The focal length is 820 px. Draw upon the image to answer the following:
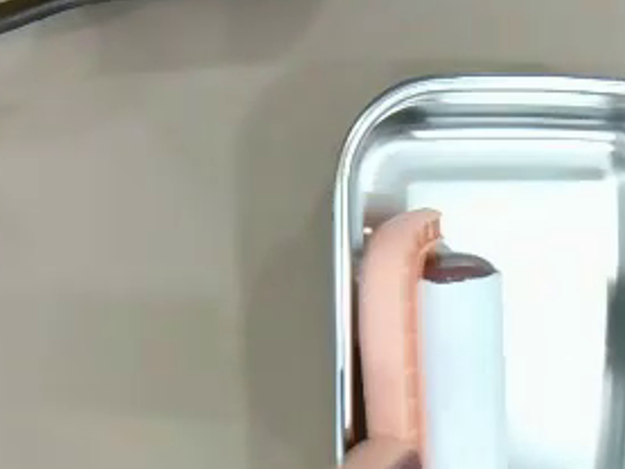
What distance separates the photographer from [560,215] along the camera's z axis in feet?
0.893

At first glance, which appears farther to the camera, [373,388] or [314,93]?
[314,93]

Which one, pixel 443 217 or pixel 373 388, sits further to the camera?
pixel 443 217

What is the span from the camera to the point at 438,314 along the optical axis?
8.45 inches

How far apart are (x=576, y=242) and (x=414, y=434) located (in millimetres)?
99

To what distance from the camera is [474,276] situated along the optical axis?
220mm

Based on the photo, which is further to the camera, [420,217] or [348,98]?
[348,98]

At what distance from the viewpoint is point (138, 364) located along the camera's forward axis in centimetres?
26.8

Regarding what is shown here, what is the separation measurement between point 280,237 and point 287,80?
5.2 cm

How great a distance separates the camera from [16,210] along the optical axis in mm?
260

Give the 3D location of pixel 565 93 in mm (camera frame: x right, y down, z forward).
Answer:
(68, -39, 213)

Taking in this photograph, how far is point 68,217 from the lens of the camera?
262mm

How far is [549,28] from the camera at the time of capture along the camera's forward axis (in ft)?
0.880

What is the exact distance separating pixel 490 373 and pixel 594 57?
122 millimetres

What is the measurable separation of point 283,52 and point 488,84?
0.258ft

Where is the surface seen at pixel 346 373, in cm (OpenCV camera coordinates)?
(0.9, 3.7, 21.5)

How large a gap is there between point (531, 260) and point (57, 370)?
0.542 ft

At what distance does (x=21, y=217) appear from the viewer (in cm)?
26.1

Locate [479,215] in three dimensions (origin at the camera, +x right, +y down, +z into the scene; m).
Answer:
(0.055, -0.007, 0.270)

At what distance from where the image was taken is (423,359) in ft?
0.711
